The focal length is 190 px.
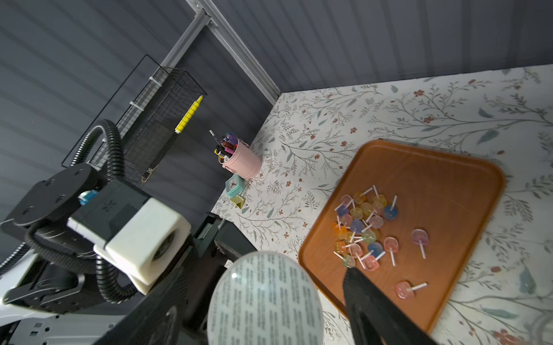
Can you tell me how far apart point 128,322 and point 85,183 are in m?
0.130

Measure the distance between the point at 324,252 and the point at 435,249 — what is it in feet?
0.571

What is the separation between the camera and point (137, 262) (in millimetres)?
88

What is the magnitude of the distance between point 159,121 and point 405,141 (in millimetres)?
658

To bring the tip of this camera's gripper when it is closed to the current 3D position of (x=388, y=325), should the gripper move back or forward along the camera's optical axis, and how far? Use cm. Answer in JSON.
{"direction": "back", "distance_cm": 3.3}

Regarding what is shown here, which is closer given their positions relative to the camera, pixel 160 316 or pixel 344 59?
pixel 160 316

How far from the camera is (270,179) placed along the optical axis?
60.4 centimetres

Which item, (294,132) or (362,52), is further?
(294,132)

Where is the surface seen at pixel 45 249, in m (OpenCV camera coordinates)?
(-0.158, 0.053, 0.138)

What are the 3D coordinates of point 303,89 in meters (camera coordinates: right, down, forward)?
(0.135, -0.282, 0.729)

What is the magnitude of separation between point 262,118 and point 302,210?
497mm

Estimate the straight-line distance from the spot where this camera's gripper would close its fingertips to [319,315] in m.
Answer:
0.028

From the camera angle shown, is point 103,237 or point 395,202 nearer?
point 103,237

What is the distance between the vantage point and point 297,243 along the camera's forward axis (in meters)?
0.441

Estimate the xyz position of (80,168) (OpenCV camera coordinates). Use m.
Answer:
(-0.155, 0.000, 0.160)

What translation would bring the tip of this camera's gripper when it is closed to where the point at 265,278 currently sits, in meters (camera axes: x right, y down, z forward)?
(-0.002, 0.000, 0.002)

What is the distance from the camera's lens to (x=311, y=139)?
0.568 metres

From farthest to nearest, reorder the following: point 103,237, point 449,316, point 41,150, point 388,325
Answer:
point 41,150, point 449,316, point 103,237, point 388,325

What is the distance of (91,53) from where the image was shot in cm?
49.9

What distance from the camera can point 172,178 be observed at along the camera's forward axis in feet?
2.267

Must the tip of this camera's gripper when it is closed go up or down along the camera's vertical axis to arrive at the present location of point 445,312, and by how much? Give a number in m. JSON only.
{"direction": "down", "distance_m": 0.125}

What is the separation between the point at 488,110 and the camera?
0.322 meters

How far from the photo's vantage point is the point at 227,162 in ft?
1.973

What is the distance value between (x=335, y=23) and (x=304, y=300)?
534 millimetres

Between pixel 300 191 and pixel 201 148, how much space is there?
421 mm

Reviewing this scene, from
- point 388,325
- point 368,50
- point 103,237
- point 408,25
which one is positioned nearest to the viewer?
point 388,325

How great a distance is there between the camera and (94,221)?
3.59 inches
